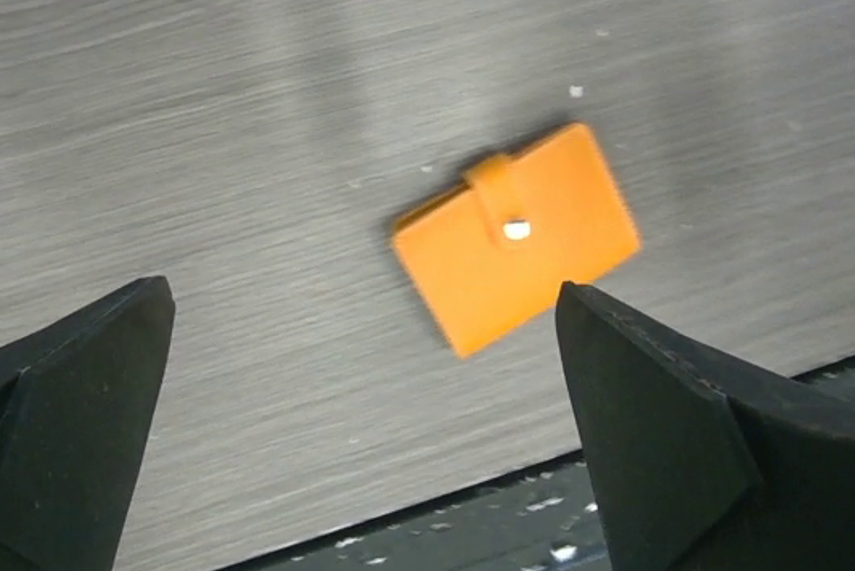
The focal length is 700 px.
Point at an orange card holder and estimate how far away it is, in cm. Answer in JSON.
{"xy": [527, 229], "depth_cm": 31.6}
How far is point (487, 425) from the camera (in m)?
0.36
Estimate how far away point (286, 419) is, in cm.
33.6
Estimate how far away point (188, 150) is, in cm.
29.9
